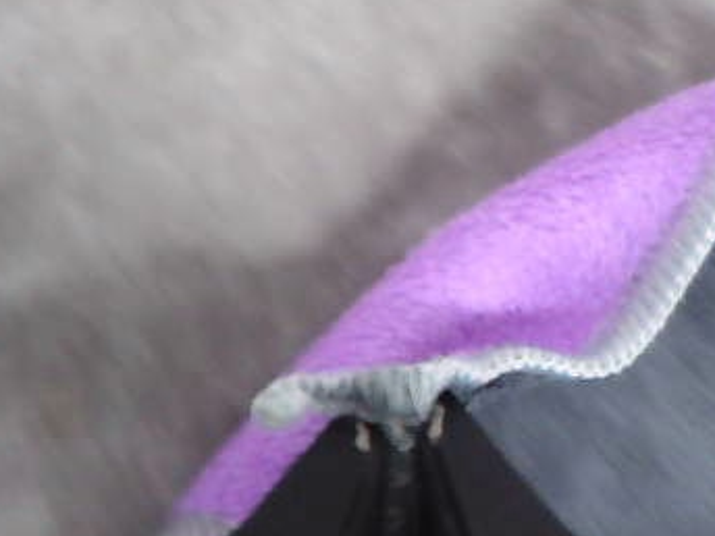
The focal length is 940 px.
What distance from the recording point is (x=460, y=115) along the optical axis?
15.6 cm

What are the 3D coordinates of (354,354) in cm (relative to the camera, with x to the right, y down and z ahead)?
(0.0, 1.2, 12.9)

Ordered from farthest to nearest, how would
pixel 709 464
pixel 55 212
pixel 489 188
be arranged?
pixel 709 464, pixel 489 188, pixel 55 212

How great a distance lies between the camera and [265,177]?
13.8 centimetres

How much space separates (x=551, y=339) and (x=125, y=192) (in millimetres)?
65

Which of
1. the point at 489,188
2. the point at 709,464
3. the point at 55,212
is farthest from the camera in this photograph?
the point at 709,464

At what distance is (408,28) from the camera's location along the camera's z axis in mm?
150

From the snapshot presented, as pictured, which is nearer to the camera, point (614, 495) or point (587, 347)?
point (587, 347)

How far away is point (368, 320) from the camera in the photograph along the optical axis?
133 millimetres

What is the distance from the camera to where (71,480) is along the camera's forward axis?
125 mm

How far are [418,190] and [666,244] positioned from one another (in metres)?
0.041

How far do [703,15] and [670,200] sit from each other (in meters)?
0.058

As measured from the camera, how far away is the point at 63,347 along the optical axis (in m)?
0.124

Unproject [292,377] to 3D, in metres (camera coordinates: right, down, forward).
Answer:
(-0.008, 0.014, 0.122)

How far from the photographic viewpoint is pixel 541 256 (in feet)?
0.466

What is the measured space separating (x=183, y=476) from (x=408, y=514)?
34 millimetres

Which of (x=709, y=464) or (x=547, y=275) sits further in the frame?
(x=709, y=464)

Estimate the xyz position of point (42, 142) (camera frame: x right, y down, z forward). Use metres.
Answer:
(-0.040, -0.016, 0.122)

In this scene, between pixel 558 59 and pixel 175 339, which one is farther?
pixel 558 59

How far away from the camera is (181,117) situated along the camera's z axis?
131mm

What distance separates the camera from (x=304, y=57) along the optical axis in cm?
14.1
